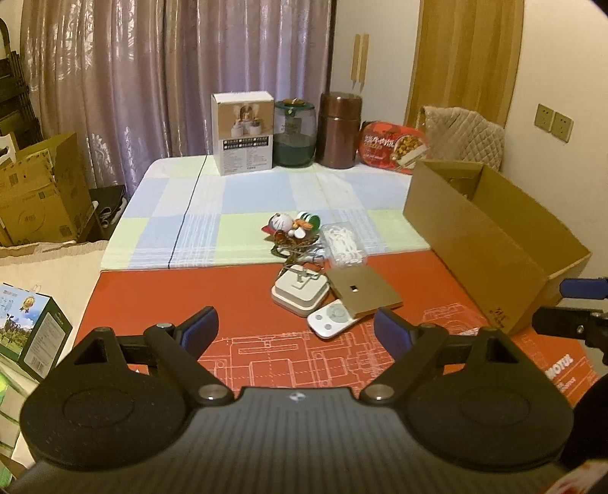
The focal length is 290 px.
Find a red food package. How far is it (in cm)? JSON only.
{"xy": [393, 146], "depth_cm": 71.2}
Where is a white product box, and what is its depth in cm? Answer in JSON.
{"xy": [245, 133], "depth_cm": 61.2}
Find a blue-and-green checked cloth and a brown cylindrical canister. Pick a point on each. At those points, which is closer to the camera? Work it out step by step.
Blue-and-green checked cloth: at (228, 212), depth ~ 53.5 cm
Brown cylindrical canister: at (339, 129), depth ~ 66.5 cm
Comparison: 53.5 < 66.5
Answer: blue-and-green checked cloth
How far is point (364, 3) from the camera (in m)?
0.840
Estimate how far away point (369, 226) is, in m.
0.531
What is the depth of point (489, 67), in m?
0.685
